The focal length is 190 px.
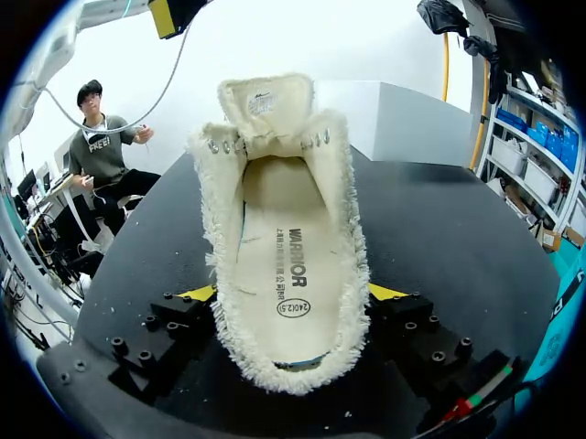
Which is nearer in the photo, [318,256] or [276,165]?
[318,256]

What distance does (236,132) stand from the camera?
14.5cm

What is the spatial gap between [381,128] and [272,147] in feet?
0.673

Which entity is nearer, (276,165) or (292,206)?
(292,206)

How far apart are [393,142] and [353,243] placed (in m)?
0.291

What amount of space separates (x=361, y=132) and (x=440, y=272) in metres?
0.286

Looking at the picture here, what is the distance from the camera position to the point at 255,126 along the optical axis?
160 mm

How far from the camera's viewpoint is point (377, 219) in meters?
0.184

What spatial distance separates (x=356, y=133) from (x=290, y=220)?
28.7cm

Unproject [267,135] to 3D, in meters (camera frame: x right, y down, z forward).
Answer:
(-0.025, -0.076, 0.166)

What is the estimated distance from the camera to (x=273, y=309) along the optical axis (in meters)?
0.093

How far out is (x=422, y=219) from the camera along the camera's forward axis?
18.1 centimetres

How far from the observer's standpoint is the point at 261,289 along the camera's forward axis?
10.2 centimetres

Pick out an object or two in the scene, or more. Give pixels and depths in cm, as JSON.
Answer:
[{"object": "printed insole", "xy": [288, 275], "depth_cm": 11.0}, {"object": "tongue", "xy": [266, 104], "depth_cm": 15.7}, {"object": "shoe", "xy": [285, 248], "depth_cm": 12.7}]

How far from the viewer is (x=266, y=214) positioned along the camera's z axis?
0.150 meters

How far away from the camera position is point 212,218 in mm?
87

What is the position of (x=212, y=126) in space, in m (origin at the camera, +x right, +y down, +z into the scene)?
(-0.052, -0.058, 0.105)
